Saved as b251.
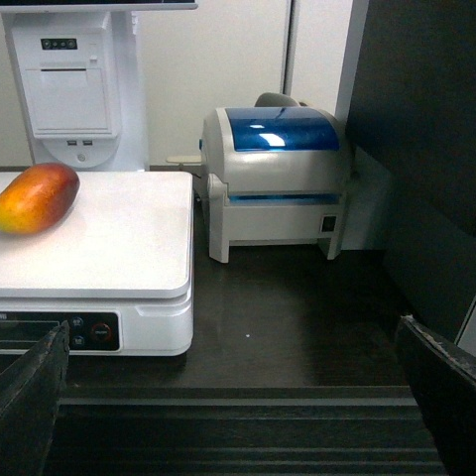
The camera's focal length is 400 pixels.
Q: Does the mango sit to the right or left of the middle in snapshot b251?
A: left
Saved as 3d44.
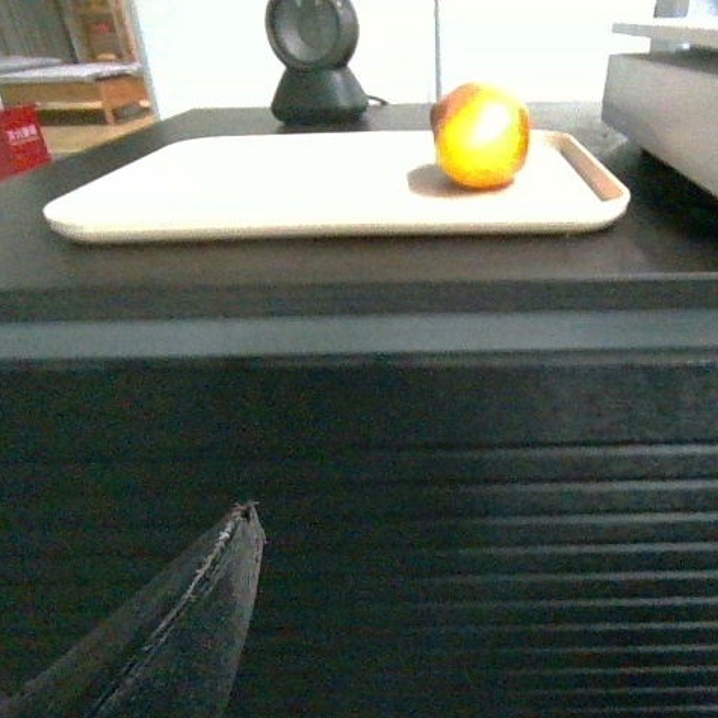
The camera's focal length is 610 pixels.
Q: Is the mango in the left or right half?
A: right
